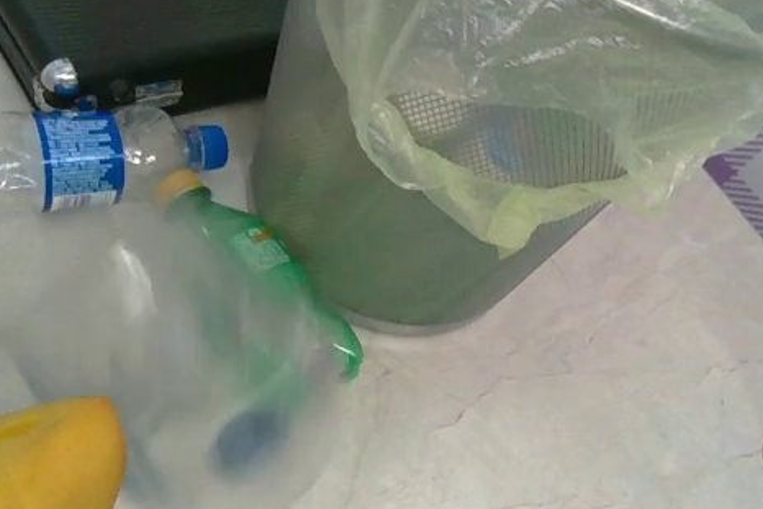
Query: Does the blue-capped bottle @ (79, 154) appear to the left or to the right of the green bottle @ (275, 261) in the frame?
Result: left
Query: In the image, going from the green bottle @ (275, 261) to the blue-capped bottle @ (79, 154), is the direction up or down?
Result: up
